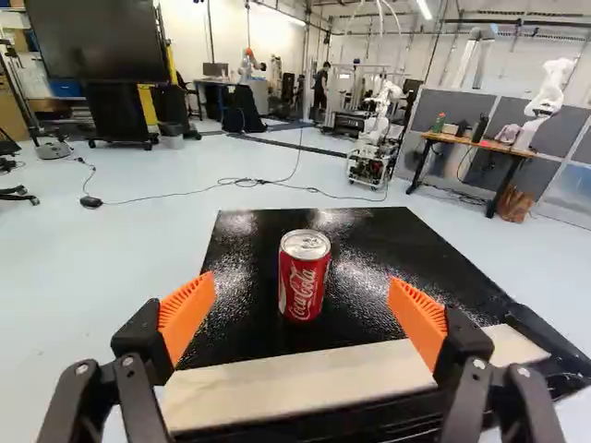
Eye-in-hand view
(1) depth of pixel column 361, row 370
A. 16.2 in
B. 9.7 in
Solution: B.
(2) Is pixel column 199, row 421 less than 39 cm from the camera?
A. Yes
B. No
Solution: A.
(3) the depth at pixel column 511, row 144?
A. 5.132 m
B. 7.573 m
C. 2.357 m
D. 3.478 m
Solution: C.
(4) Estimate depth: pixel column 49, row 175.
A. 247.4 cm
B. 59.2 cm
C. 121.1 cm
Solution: A.
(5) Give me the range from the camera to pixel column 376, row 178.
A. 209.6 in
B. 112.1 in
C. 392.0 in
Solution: B.
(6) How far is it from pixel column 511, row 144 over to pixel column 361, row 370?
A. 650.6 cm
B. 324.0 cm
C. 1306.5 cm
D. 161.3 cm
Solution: B.
